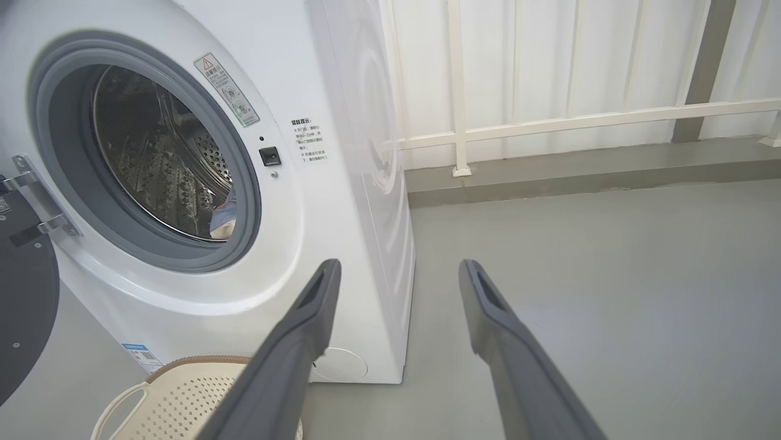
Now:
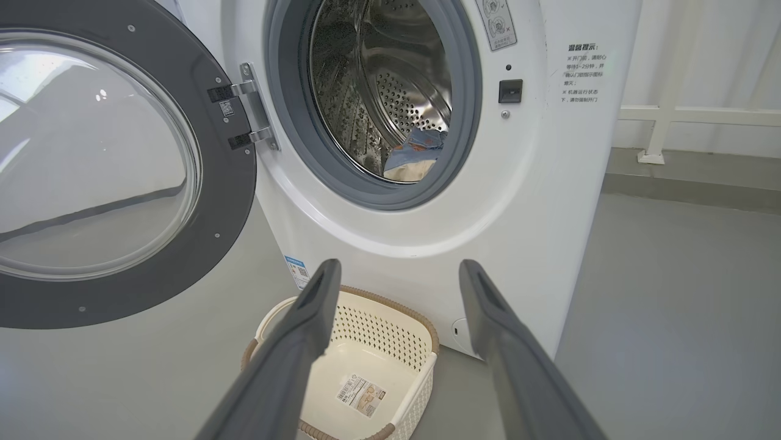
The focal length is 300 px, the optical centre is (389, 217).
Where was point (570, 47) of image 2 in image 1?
[292, 122]
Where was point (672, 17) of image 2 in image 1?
[445, 64]
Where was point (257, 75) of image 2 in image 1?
[35, 165]
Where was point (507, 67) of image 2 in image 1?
[261, 138]
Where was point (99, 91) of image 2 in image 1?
out of view
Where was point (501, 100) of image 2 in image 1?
[267, 164]
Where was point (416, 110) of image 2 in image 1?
hidden
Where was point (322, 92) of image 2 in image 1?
[131, 164]
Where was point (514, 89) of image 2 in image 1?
[272, 154]
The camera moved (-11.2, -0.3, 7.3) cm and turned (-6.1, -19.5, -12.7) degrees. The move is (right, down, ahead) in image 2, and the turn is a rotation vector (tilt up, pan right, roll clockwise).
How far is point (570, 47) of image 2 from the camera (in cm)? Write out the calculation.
In image 1: (292, 122)
Lens distortion: small
With the camera's turn undone = (292, 122) rotated by (6.1, 19.5, 12.7) degrees = (421, 82)
Parallax in x = 421 − 570 = -149 px
Pixels from centre = 421 − 389 = 32 px
Depth = (focal length × move right − pixels from centre × move ahead) / parallax = (300 × (-11.2) − 32 × 7.3) / (-149) = (-3360 − 233.6) / (-149) = -3593.6 / (-149) = 24.1 cm
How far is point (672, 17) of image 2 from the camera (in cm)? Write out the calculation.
In image 1: (445, 64)
Lens distortion: too large to triangulate
Depth by eye ≈ 69.9 cm
